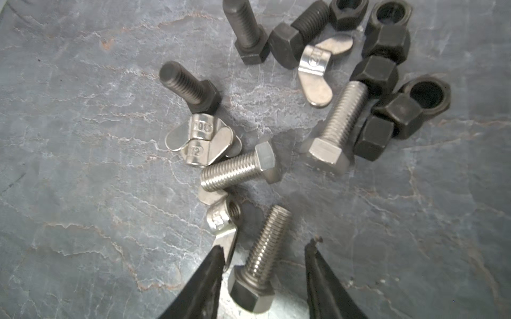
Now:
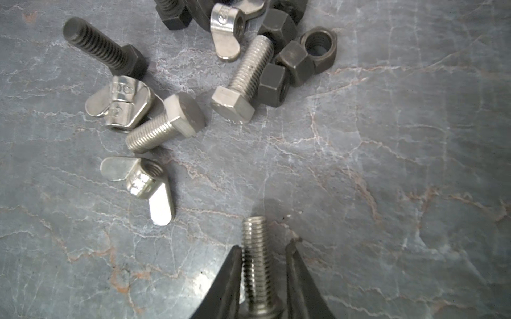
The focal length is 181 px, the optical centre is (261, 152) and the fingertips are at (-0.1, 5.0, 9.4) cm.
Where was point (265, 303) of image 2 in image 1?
out of view
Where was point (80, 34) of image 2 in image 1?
[176, 78]
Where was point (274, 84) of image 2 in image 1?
[381, 141]
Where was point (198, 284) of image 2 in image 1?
out of view
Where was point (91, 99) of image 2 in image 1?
[170, 133]
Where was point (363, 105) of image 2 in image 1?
[477, 165]
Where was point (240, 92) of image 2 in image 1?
[336, 144]
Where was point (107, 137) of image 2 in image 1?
[179, 168]
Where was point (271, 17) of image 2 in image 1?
[376, 66]
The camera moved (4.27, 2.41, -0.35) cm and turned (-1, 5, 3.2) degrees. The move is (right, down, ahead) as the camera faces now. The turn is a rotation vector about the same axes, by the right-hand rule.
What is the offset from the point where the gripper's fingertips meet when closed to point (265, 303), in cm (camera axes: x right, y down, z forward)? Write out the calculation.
Same point in image 1: out of view, so can't triangulate
Estimated depth ≈ 8.5 cm
Right of the camera ≈ 0.2 cm
Down from the camera ≈ 6.6 cm
Offset = (right, down, depth) − fingertips = (0.2, 6.6, 8.5) − (-0.1, 5.0, 9.4) = (0.3, 1.6, -0.9) cm
Is that point where the fingertips would close? yes
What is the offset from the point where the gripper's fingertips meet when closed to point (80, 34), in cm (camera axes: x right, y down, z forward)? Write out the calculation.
Same point in image 1: (176, 78)
Lens distortion: small
Without the rotation = (176, 78) rotated by (1, -5, -3.2) degrees = (151, 76)
Shift in x = 151 − 80 = 71 px
Pixels from centre = 151 − 261 = -110 px
Depth = (focal length × move right − pixels from centre × move ahead) ÷ shift = (181 × 4.27 − (-110) × (-0.35)) ÷ 71 = (772.87 − 38.5) ÷ 71 = 734.37 ÷ 71 = 10.3 cm
Right of the camera ≈ -10.4 cm
Down from the camera ≈ -6.4 cm
Offset = (right, down, depth) − fingertips = (-10.4, -6.4, 10.3) − (-0.1, 5.0, 9.4) = (-10.3, -11.4, 0.9) cm
Is that point where the fingertips would close? no
